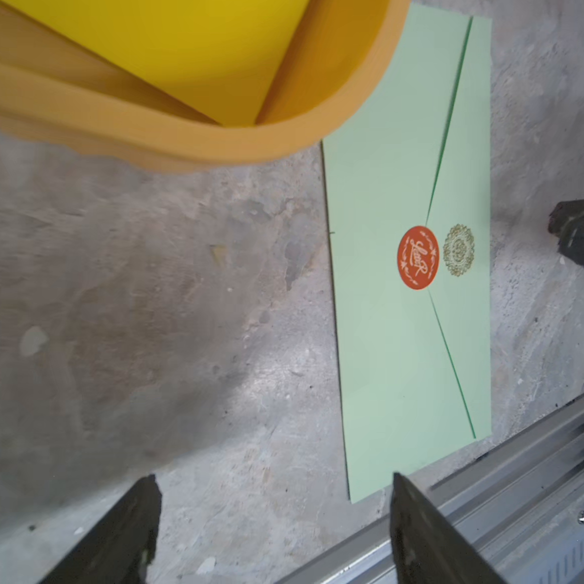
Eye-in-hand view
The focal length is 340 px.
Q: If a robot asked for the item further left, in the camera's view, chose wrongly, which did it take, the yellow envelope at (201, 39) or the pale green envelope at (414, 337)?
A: the pale green envelope
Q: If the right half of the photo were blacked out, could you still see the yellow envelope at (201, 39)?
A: yes
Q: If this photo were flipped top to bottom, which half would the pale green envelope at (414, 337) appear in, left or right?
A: right
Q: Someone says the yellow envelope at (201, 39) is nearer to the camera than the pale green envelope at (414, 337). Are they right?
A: yes
